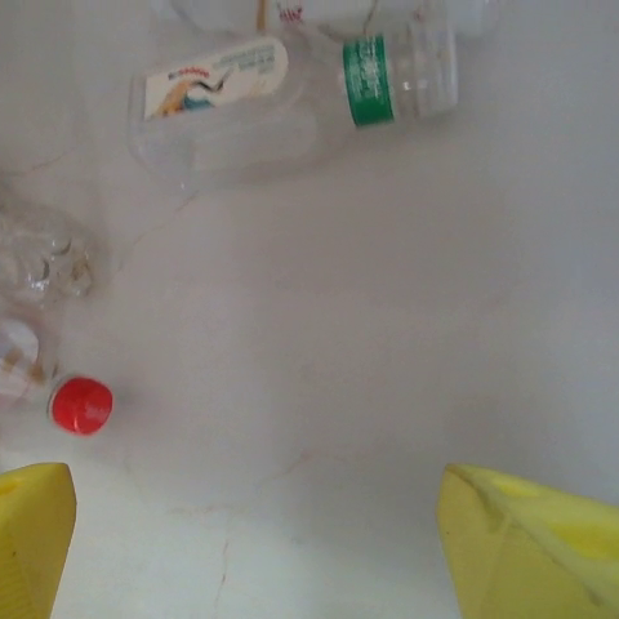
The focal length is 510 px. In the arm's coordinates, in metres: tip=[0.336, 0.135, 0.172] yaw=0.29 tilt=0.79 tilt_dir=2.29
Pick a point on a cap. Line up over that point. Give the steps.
Cap: pixel (80, 400)
Where the gripper would land: (384, 455)
Gap right in the picture ≈ -0.146 m
Gap up in the picture ≈ 0.025 m
Picture right, in the arm's axes = (cos(yaw), sin(yaw)) = (cos(0.29), sin(0.29)) = (0.958, 0.286)
Picture up, in the arm's axes = (-sin(yaw), cos(yaw)) = (-0.286, 0.958)
Move = gap right × picture right + gap up × picture up = -0.146 × (0.958, 0.286) + 0.025 × (-0.286, 0.958) = (-0.147, -0.018) m
New position = tip + move = (0.336, 0.135) + (-0.147, -0.018) = (0.189, 0.117) m
Distance to move = √((-0.147)² + (-0.018)²) = 0.148 m
Lined up before the move (within 0.02 m)? 0.148 ≥ 0.02, so no
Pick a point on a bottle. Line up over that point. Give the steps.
Bottle: pixel (29, 248)
Where the gripper would land: (384, 455)
Gap right in the picture ≈ -0.186 m
Gap up in the picture ≈ 0.111 m
Picture right, in the arm's axes = (cos(yaw), sin(yaw)) = (cos(0.29), sin(0.29)) = (0.958, 0.286)
Picture up, in the arm's axes = (-sin(yaw), cos(yaw)) = (-0.286, 0.958)
Move = gap right × picture right + gap up × picture up = -0.186 × (0.958, 0.286) + 0.111 × (-0.286, 0.958) = (-0.210, 0.053) m
New position = tip + move = (0.336, 0.135) + (-0.210, 0.053) = (0.126, 0.188) m
Distance to move = √((-0.210)² + 0.053²) = 0.217 m
Lined up before the move (within 0.02 m)? 0.217 ≥ 0.02, so no
